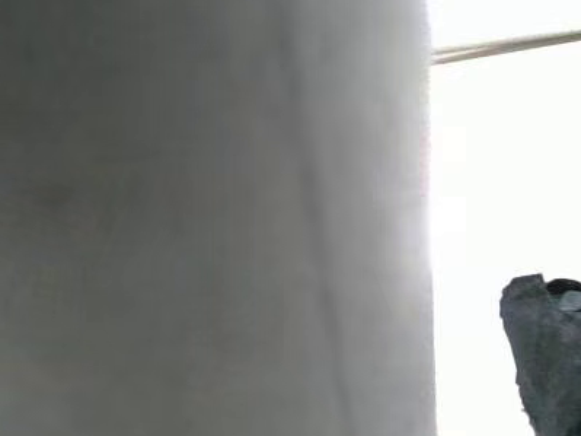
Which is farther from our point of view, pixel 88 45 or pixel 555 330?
pixel 555 330

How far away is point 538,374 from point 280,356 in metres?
0.051

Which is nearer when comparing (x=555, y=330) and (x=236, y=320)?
(x=236, y=320)

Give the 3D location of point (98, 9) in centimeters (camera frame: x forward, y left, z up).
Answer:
(3.7, 1.2, 1.2)

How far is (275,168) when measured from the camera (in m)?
0.044

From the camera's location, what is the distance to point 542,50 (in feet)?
1.003

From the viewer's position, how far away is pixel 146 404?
4.5 centimetres

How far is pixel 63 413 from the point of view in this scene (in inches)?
1.73

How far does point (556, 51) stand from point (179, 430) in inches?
12.26

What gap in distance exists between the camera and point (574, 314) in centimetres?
8.2

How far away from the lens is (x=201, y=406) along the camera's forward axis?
46 millimetres

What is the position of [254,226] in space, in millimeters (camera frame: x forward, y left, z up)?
(43, 3, -1)

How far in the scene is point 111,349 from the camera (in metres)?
0.042

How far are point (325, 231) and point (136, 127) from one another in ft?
0.064

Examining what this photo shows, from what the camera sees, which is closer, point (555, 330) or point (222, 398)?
point (222, 398)

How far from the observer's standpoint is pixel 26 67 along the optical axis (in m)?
0.036

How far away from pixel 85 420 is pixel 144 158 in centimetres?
2.1

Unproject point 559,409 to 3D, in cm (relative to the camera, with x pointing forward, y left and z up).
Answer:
(7.6, -3.4, -2.4)

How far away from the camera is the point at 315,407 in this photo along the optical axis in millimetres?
50

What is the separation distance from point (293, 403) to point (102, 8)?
0.032 meters

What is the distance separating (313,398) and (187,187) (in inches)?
0.83
